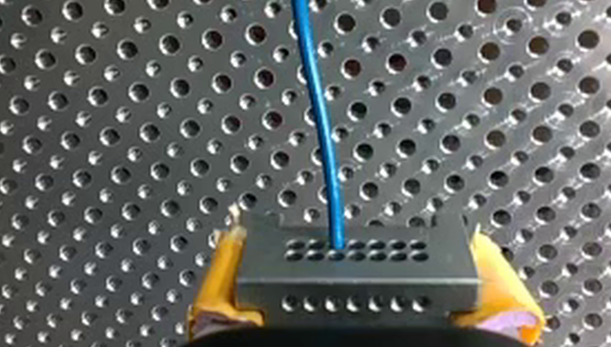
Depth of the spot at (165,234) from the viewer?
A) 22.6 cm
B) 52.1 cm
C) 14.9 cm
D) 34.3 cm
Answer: D
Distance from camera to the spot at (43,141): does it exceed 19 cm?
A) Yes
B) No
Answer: A
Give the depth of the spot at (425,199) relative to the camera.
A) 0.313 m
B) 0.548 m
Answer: A
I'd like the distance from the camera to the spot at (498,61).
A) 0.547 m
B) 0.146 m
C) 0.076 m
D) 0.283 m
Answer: D
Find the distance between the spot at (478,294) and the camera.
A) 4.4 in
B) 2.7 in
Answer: A
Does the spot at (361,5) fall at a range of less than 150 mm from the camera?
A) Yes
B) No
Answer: B
